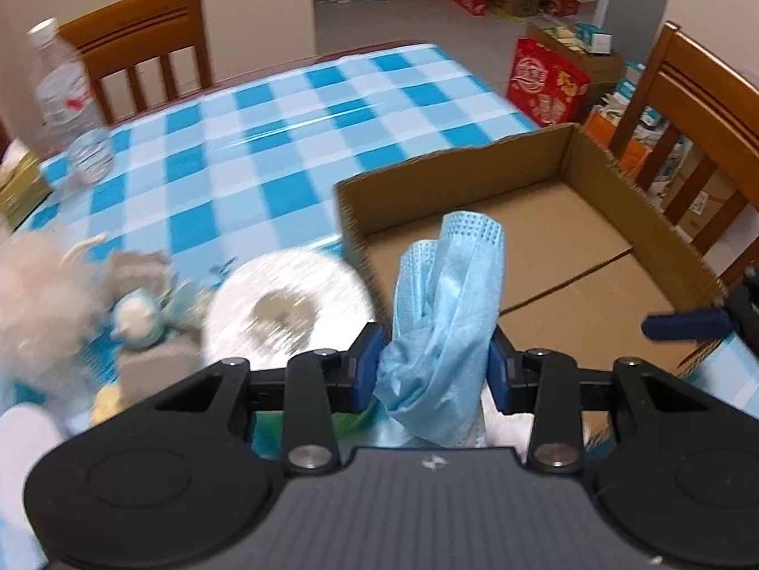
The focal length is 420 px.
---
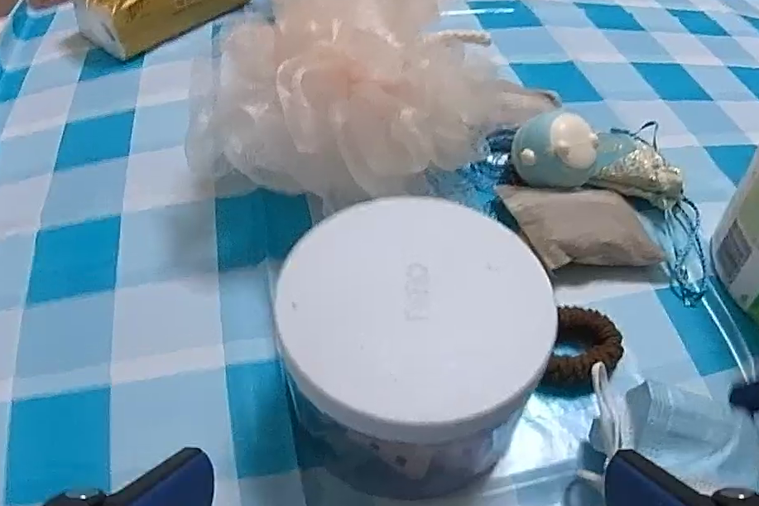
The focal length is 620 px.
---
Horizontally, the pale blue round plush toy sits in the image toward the right.
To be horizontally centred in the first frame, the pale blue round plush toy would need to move right.
